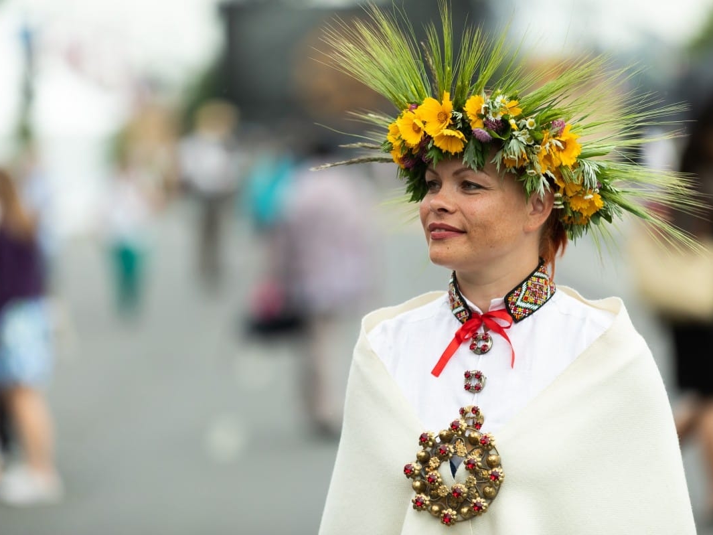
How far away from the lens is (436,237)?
570 centimetres

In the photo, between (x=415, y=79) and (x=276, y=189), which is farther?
(x=276, y=189)

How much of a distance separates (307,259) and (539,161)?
12153 mm

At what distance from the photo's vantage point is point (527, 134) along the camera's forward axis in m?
5.63

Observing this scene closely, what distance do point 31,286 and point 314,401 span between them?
3219 millimetres

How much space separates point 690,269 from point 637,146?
254 inches

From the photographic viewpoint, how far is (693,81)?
31260 millimetres

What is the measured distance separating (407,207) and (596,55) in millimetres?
804

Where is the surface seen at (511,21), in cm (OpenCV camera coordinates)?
(37, -58, 594)

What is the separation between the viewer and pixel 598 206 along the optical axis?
18.8 ft

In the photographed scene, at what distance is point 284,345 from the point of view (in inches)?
924

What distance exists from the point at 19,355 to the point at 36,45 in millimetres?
22087

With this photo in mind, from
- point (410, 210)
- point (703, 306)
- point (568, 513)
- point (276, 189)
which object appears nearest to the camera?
point (568, 513)

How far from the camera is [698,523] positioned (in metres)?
12.9

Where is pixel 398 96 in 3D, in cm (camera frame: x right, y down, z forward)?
(10, -41, 600)

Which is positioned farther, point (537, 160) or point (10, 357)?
point (10, 357)

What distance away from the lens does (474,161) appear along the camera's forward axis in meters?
5.61

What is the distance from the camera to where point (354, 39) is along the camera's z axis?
242 inches

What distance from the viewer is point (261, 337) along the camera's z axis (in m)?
18.7

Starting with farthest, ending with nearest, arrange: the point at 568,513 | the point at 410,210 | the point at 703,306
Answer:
the point at 703,306 > the point at 410,210 > the point at 568,513

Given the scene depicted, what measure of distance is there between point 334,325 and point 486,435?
41.0 ft

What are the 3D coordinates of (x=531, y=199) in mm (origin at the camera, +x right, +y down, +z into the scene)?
(402, -157, 5774)
